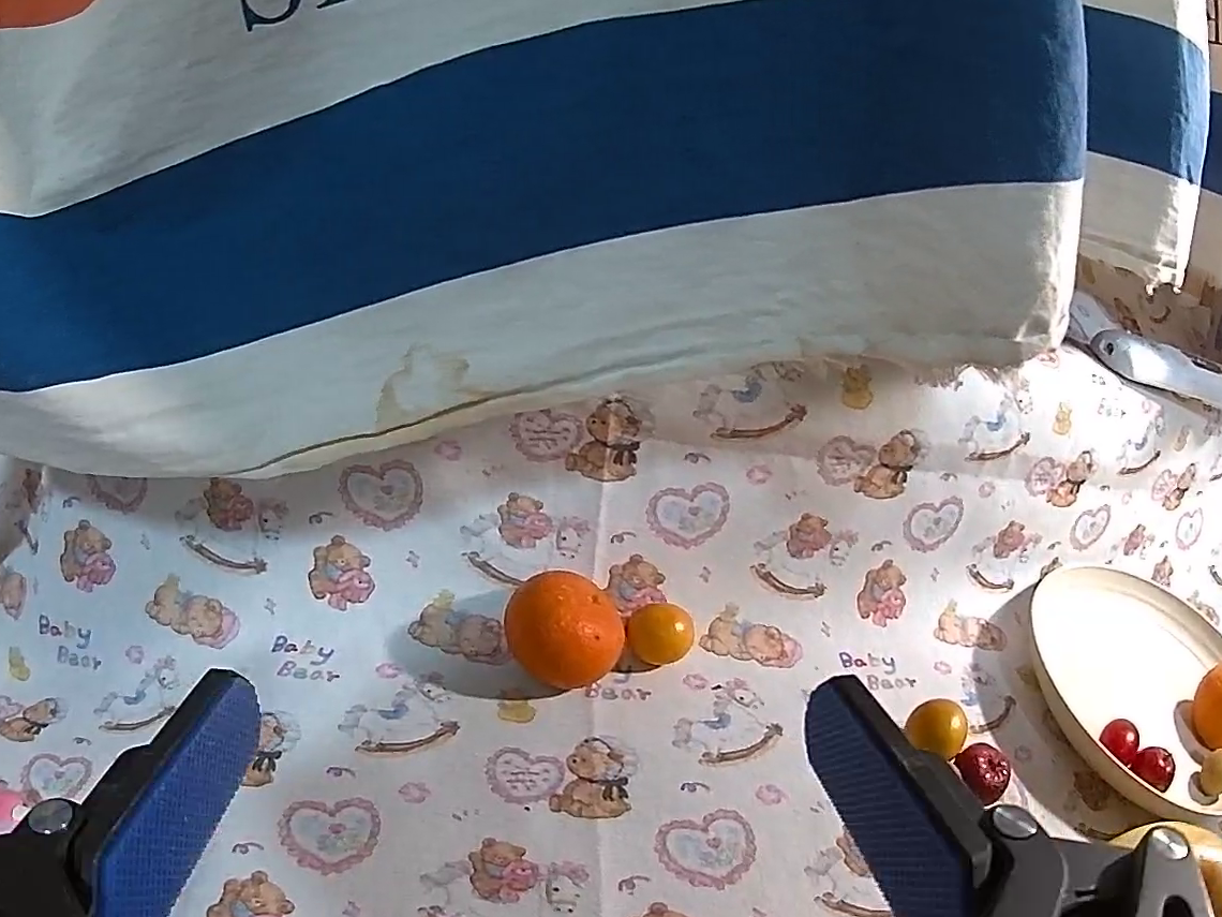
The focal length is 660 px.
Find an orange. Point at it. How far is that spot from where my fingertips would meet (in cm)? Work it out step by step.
Where the fingertips would meet: at (525, 658), depth ≈ 13.1 cm
Orange: at (563, 624), depth ≈ 25.1 cm
Forward = object depth - fingertip depth = 25.1 - 13.1 = 12.0 cm
Right of the fingertips ≈ 1.4 cm
Down from the fingertips ≈ 1.9 cm
Total distance = sqrt(forward^2 + right^2 + down^2) = sqrt(12.0^2 + 1.4^2 + 1.9^2) = 12.2 cm
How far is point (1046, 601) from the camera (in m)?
0.279
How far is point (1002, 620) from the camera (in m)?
0.295
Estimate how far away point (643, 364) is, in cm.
18.7
